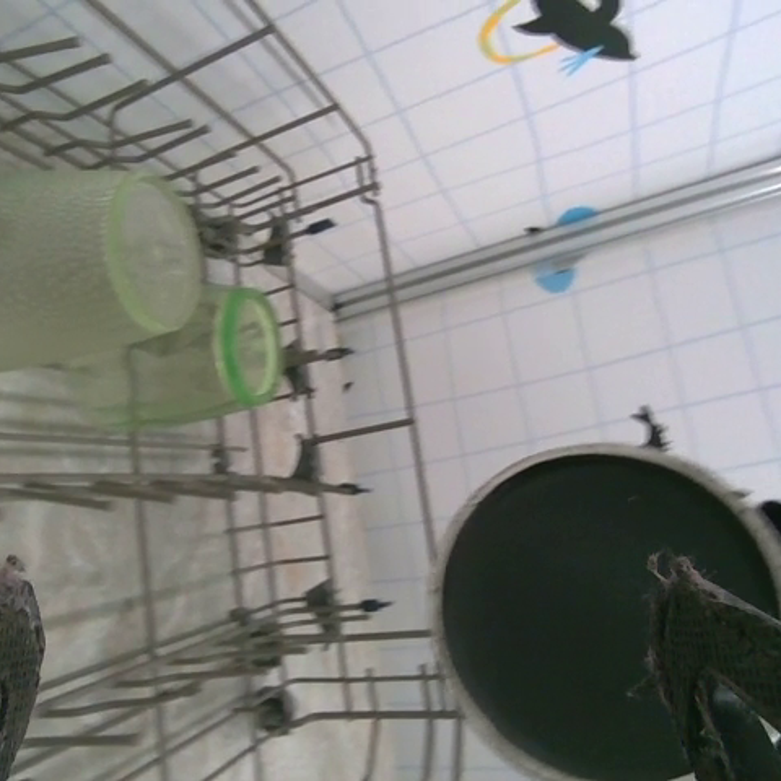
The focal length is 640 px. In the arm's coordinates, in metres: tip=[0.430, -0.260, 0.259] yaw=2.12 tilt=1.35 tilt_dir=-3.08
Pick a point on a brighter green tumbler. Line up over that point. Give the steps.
Brighter green tumbler: pixel (212, 350)
Going straight down, the gripper lands: left of the picture
Gap right in the picture ≈ 0.106 m
Gap up in the picture ≈ 0.157 m
Picture right, in the arm's axes = (cos(yaw), sin(yaw)) = (cos(2.12), sin(2.12)) = (-0.522, 0.853)
Picture up, in the arm's axes = (-sin(yaw), cos(yaw)) = (-0.853, -0.522)
Move = gap right × picture right + gap up × picture up = 0.106 × (-0.522, 0.853) + 0.157 × (-0.853, -0.522) = (-0.189, 0.008) m
Goal = tip + move = (0.430, -0.260) + (-0.189, 0.008) = (0.241, -0.252) m
Length of the move = √((-0.189)² + 0.008²) = 0.189 m
Lined up already (within 0.02 m)? 0.189 ≥ 0.02, so no
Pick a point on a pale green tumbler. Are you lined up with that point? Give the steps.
Pale green tumbler: pixel (0, 269)
Going straight down, the gripper lands: left of the picture
Gap right in the picture ≈ 0.001 m
Gap up in the picture ≈ 0.125 m
Picture right, in the arm's axes = (cos(yaw), sin(yaw)) = (cos(2.12), sin(2.12)) = (-0.522, 0.853)
Picture up, in the arm's axes = (-sin(yaw), cos(yaw)) = (-0.853, -0.522)
Move = gap right × picture right + gap up × picture up = 0.001 × (-0.522, 0.853) + 0.125 × (-0.853, -0.522) = (-0.107, -0.064) m
Goal = tip + move = (0.430, -0.260) + (-0.107, -0.064) = (0.323, -0.324) m
Length of the move = √((-0.107)² + (-0.064)²) = 0.125 m
Lined up (within 0.02 m)? 0.125 ≥ 0.02, so no
